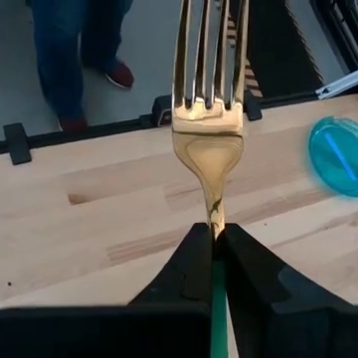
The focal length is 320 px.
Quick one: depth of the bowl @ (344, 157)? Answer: 59.3 centimeters.
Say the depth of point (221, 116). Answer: 11.0 centimeters.
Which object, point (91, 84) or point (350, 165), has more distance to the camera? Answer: Point (91, 84).
